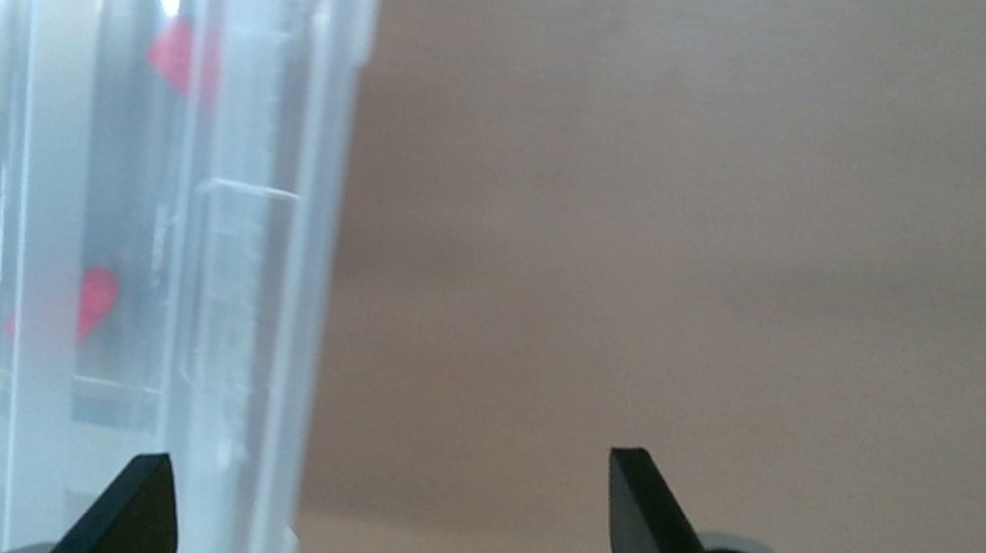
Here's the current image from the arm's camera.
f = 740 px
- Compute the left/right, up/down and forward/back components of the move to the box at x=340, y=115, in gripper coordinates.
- left: 47 mm; up: 75 mm; forward: 293 mm
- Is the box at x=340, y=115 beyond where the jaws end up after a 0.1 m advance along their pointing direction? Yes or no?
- yes
